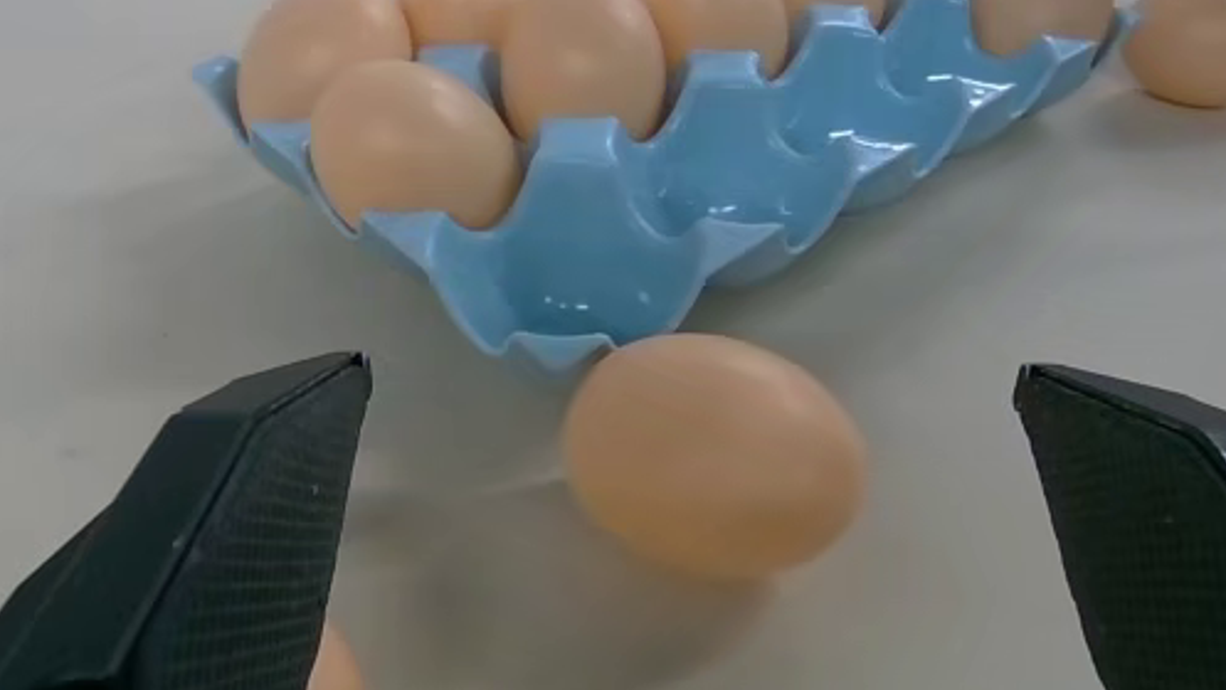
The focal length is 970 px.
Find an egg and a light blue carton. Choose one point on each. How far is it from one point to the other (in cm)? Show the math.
Egg: at (711, 454), depth: about 14.0 cm
Light blue carton: at (617, 227), depth: about 19.3 cm
Gap in the image plane: about 4.1 cm
Depth gap = 19.3 - 14.0 = 5.3 cm
Straight-line distance = sqrt(gap in the image plane^2 + depth gap^2) = sqrt(4.1^2 + 5.3^2) = 6.7 cm
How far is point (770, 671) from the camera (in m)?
0.139
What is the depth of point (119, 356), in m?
0.197
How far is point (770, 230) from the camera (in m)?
0.176
